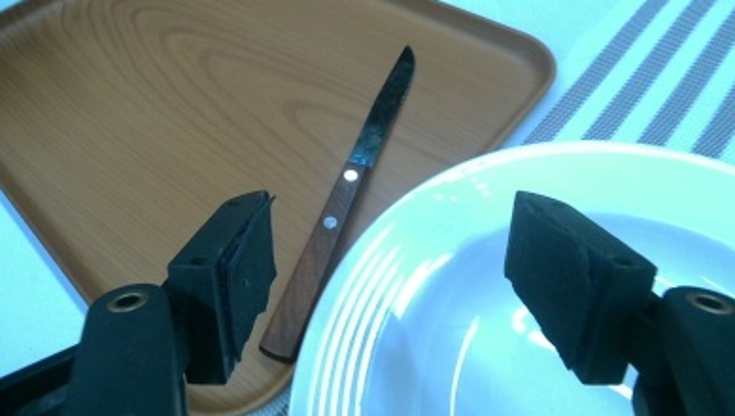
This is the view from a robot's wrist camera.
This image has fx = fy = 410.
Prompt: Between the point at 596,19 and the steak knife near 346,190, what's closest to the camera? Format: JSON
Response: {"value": "steak knife near 346,190"}

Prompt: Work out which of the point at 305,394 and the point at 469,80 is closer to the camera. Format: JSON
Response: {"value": "point at 305,394"}

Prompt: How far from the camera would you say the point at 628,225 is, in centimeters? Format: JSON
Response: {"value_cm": 16.3}

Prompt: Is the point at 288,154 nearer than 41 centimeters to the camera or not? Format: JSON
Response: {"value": true}

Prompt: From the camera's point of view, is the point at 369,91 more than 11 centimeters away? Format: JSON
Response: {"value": true}

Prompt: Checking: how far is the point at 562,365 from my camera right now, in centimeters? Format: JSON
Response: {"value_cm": 15.3}

